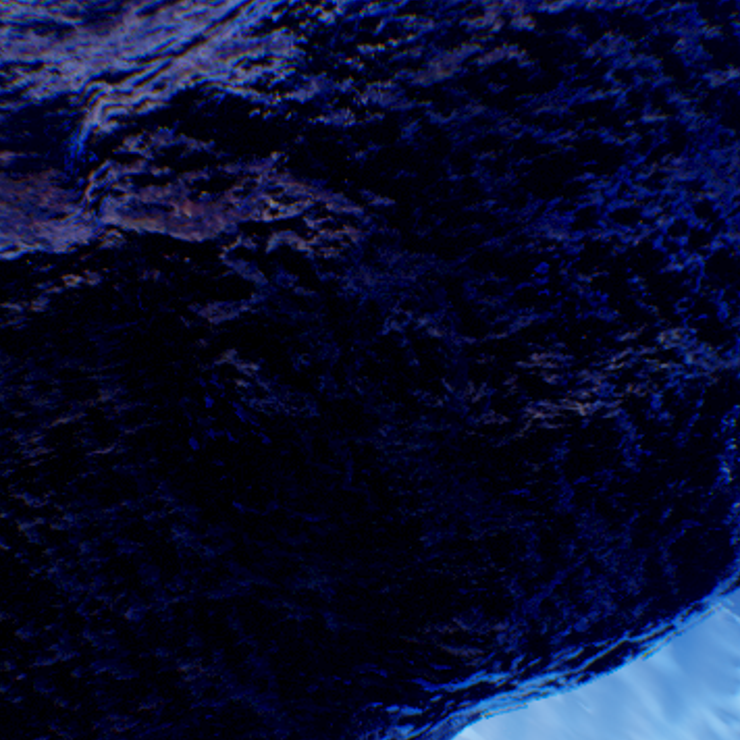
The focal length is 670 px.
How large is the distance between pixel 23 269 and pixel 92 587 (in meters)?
0.81

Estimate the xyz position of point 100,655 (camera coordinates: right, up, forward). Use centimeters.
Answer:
(-68, -73, 158)

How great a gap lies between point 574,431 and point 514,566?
39 centimetres

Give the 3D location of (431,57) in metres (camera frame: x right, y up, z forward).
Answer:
(0.15, 0.77, 1.84)

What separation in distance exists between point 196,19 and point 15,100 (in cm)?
60

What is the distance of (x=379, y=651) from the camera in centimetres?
174

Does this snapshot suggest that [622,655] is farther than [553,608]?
Yes

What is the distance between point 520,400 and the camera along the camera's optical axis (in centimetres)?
176

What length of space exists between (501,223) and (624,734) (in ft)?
69.2

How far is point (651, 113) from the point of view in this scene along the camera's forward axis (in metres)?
1.83

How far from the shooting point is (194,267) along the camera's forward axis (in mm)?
1680

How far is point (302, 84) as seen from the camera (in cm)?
183

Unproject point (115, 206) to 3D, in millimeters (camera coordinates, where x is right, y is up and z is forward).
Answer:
(-638, 391, 1744)

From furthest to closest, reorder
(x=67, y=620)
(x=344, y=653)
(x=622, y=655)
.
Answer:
(x=622, y=655)
(x=344, y=653)
(x=67, y=620)

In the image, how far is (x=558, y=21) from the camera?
1.85 meters

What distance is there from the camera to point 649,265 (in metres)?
1.81

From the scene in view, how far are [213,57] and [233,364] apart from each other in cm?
86

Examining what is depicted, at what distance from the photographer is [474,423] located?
1733 mm

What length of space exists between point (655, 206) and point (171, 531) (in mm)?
1504

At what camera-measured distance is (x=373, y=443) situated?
1717 mm

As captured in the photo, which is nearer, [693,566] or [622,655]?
[693,566]

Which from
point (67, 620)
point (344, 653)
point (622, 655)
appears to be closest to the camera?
point (67, 620)

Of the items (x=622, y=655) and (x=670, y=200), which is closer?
(x=670, y=200)
